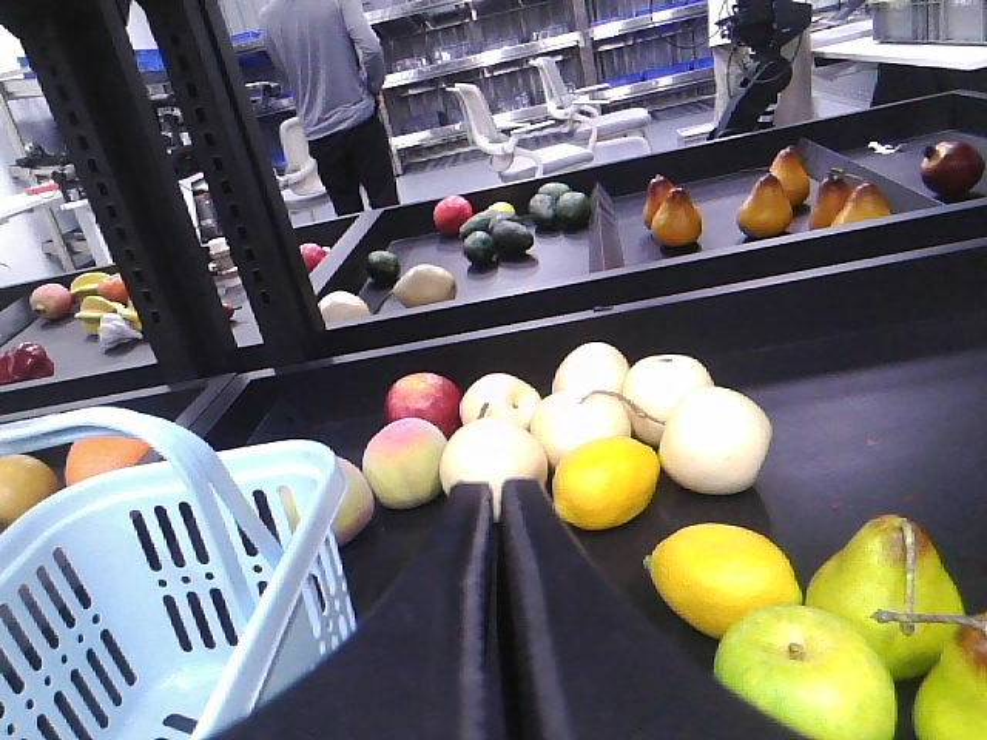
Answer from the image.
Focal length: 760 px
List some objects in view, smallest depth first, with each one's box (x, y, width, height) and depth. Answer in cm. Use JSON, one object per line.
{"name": "green pear", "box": [913, 626, 74, 114], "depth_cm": 32.7}
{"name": "green apple", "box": [714, 604, 184, 136], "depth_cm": 34.3}
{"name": "green pear", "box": [805, 515, 159, 165], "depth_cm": 38.8}
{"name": "yellow lemon", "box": [645, 523, 157, 115], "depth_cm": 43.5}
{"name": "white plastic basket", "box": [0, 407, 355, 333], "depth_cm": 50.5}
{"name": "yellow lemon", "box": [552, 436, 108, 94], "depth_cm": 55.4}
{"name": "peach", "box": [362, 418, 85, 91], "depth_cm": 63.9}
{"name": "red apple", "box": [384, 372, 79, 66], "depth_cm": 72.5}
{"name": "brown pear", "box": [831, 182, 60, 45], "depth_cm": 93.8}
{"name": "brown pear", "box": [808, 173, 45, 57], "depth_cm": 99.7}
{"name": "red apple", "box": [921, 140, 64, 60], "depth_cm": 106.1}
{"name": "brown pear", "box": [737, 173, 57, 66], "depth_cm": 109.7}
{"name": "brown pear", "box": [651, 187, 51, 61], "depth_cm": 113.4}
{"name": "brown pear", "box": [770, 145, 40, 63], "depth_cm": 118.6}
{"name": "brown pear", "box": [643, 174, 32, 54], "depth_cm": 120.0}
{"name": "red apple", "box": [433, 194, 40, 42], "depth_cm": 150.2}

